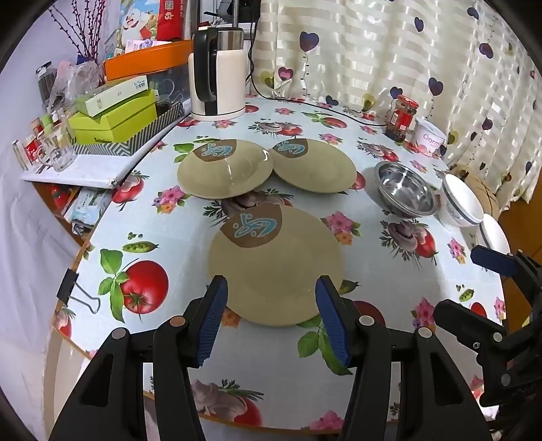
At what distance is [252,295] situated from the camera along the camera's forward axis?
0.201 metres

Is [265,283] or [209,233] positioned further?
[209,233]

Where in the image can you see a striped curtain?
(390,51)

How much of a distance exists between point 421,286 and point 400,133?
0.452 meters

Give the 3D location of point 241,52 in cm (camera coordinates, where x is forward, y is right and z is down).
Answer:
(34.5, -6.4, -39.6)

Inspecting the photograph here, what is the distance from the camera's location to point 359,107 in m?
0.563

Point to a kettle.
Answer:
[217,75]

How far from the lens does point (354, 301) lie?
20.8 cm

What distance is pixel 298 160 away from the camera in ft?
1.125

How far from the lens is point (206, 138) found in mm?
385

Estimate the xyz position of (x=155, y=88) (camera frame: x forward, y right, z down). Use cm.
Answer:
(43.7, -33.0, -40.5)

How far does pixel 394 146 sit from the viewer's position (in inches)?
18.10

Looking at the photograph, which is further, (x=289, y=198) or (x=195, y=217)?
(x=289, y=198)

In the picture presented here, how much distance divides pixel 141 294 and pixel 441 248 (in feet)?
1.440

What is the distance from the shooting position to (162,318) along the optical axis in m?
0.182

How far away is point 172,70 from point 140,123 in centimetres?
22.8

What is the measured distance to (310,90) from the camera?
0.543 metres

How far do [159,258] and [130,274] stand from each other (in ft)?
0.144

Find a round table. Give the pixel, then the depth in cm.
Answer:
(169,237), 24.2 cm

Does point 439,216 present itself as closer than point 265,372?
No
